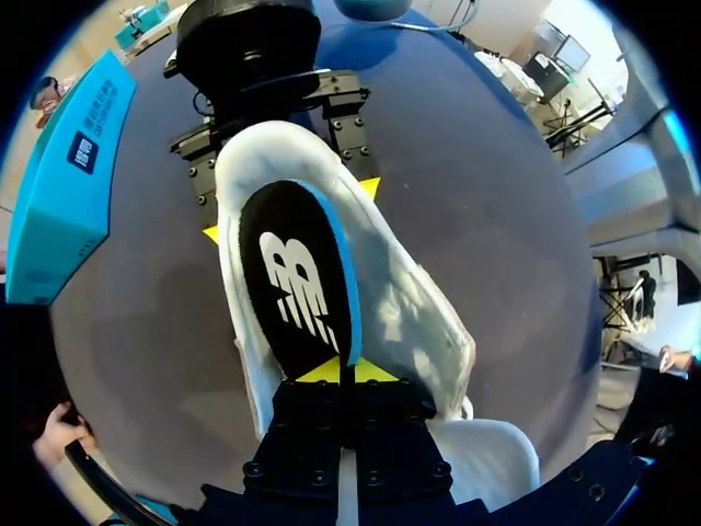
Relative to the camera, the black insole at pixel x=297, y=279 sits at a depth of 0.102 m.
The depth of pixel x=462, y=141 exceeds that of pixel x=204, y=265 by 0.034 m.
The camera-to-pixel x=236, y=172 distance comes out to 0.080 m.
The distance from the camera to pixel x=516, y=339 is 0.190 m.
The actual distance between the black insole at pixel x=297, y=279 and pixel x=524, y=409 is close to 0.303 m.
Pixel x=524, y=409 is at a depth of 0.183 m.
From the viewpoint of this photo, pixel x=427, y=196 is 0.197 m away.
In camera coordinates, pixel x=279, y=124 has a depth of 0.074 m.
